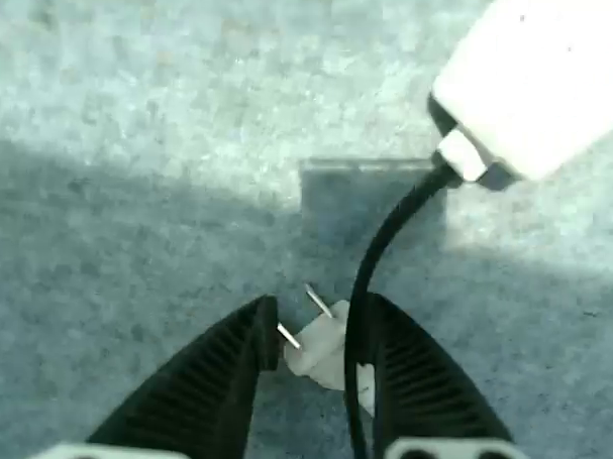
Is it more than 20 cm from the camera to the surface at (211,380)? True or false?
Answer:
false
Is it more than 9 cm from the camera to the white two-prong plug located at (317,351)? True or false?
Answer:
true
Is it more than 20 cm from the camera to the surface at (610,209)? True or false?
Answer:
false
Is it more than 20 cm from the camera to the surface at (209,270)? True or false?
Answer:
false
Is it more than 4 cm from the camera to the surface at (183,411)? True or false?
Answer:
true
